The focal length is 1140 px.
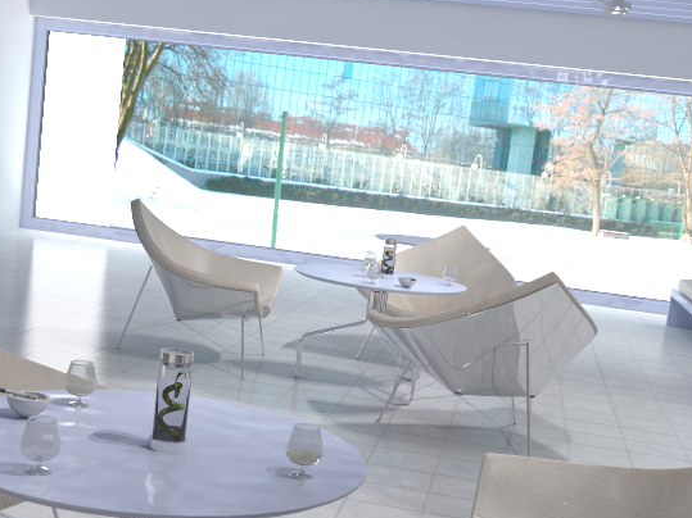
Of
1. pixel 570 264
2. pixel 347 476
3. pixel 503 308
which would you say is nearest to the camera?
pixel 347 476

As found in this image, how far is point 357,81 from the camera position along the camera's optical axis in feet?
39.3

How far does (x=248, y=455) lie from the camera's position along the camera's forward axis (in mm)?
2120

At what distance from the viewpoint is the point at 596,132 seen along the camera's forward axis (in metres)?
11.6

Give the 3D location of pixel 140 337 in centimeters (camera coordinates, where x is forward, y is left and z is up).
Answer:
(602, 110, -42)

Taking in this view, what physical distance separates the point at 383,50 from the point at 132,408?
8.19 m

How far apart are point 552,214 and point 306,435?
395 inches

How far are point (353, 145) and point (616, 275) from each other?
3.01 m

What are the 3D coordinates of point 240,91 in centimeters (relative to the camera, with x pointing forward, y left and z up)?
(1217, 112, 178)

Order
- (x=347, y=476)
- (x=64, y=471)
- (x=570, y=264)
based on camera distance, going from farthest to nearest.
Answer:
1. (x=570, y=264)
2. (x=347, y=476)
3. (x=64, y=471)

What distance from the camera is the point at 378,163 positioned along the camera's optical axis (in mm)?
11993

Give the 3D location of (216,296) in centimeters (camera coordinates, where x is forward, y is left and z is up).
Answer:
(523, 60, -17)

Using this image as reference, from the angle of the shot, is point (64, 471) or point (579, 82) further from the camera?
point (579, 82)

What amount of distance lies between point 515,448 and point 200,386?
1413 millimetres

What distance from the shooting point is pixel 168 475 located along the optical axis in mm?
1940

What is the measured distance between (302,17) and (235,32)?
2.05ft

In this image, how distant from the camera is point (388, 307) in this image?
6.10 m

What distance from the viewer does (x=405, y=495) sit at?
3.79 metres

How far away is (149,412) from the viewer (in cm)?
235

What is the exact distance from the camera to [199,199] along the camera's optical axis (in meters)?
12.3

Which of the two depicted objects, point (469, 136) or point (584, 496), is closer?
point (584, 496)

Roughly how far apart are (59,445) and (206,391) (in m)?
3.11

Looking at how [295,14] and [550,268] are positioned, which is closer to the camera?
[295,14]
